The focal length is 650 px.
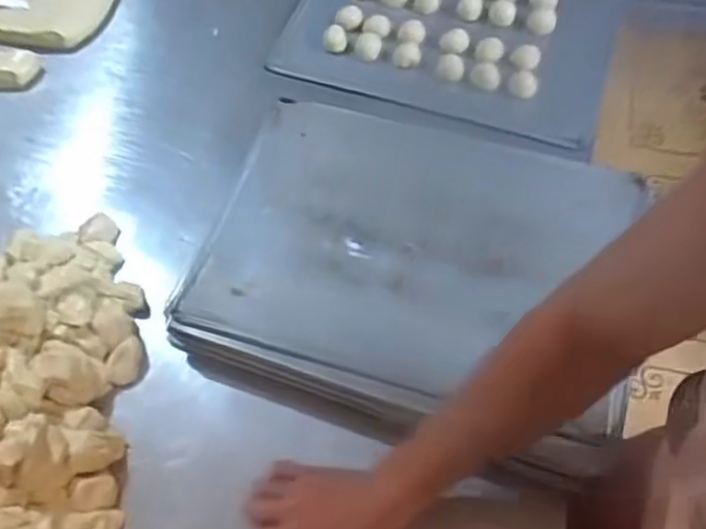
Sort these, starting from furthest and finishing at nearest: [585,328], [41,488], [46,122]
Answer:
1. [46,122]
2. [41,488]
3. [585,328]

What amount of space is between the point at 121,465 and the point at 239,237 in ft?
0.90

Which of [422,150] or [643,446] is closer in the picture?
[643,446]

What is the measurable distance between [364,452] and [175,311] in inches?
9.75

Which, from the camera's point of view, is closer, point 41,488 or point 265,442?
point 41,488

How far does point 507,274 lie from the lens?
2.323ft

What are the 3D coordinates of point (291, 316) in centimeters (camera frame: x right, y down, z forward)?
(-6.5, 5.5, 67.0)

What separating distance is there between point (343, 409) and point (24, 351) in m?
0.34

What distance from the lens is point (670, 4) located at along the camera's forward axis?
1.94 metres

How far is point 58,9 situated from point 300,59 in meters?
0.37

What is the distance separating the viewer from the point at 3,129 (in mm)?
878

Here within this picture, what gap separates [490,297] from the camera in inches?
26.93

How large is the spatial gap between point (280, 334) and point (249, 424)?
0.11 m

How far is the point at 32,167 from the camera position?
854 mm

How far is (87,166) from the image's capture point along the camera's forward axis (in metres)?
0.84

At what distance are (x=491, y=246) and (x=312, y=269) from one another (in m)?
0.20

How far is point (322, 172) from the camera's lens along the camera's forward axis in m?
0.77

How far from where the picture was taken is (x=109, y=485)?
616 millimetres

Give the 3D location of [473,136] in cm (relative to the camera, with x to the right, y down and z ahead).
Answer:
(14.8, -15.6, 82.6)

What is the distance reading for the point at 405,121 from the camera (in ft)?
2.73

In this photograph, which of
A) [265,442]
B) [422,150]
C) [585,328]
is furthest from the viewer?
[422,150]

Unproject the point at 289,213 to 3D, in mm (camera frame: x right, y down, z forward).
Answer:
(-74, -56, 741)
